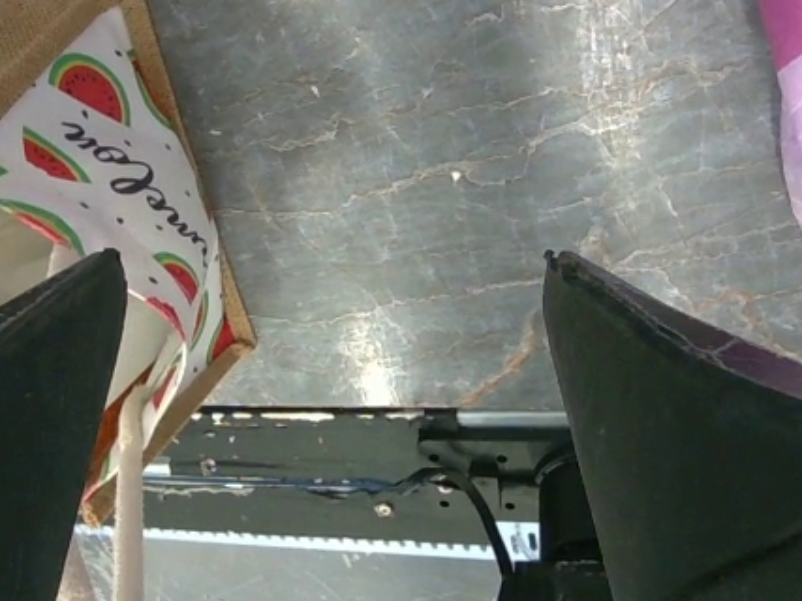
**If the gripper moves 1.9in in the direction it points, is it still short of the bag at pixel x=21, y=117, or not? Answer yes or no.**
Yes

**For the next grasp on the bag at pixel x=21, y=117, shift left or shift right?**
left

